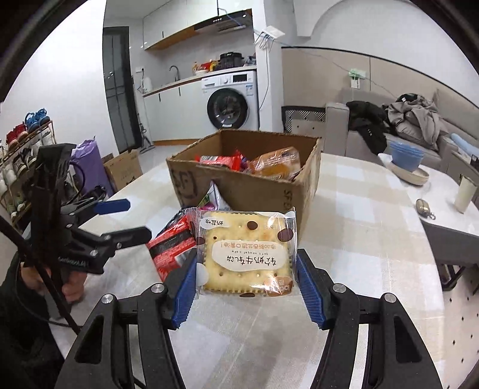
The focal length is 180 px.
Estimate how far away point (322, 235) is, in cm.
26.8
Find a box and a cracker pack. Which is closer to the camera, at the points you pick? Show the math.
Box: at (123, 169), depth ≈ 140.8 cm
Cracker pack: at (247, 251), depth ≈ 11.3 cm
Compare the depths: 11.3 < 140.8
Closer to the camera: cracker pack
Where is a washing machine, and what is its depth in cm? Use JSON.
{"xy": [230, 95], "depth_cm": 181.4}
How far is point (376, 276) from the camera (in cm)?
19.3
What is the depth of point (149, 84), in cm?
214.9
